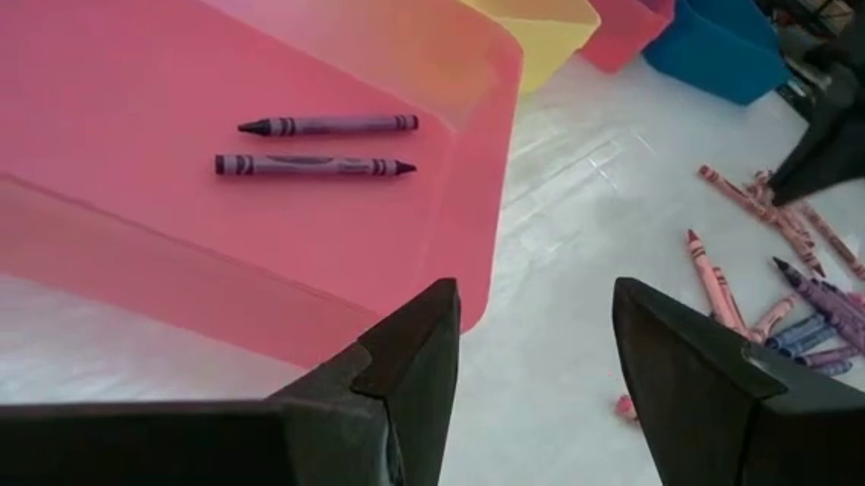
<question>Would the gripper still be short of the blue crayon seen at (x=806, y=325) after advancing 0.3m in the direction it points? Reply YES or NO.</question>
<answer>NO</answer>
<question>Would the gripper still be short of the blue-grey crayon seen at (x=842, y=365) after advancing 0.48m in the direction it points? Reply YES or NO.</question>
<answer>NO</answer>
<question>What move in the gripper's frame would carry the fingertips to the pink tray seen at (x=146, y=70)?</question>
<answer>Move the gripper 0.168m left, 0.042m up and 0.134m forward.</answer>
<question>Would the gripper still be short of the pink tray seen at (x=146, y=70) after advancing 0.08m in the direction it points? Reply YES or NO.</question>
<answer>YES</answer>
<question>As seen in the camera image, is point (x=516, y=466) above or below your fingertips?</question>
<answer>In the camera image, point (x=516, y=466) is below the fingertips.</answer>
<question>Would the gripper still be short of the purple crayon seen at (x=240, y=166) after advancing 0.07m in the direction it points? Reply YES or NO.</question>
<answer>YES</answer>
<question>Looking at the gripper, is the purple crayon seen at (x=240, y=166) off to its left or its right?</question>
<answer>Pretty sure it's left.</answer>
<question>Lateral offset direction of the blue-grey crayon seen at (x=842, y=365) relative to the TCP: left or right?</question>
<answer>Looks like right.</answer>
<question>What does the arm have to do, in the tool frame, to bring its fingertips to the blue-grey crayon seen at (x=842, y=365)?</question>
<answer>Go 0.252m right, 0.173m down and 0.209m forward.</answer>
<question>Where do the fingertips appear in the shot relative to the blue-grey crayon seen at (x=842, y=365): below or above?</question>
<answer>In the shot, the fingertips are above the blue-grey crayon seen at (x=842, y=365).</answer>
